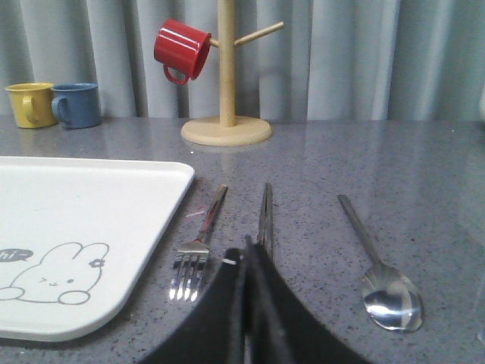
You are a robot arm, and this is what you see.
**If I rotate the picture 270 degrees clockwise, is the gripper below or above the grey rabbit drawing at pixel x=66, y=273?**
above

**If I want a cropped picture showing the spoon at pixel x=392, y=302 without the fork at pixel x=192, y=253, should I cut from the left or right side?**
left

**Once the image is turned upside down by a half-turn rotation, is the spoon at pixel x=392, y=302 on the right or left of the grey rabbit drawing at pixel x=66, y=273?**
left

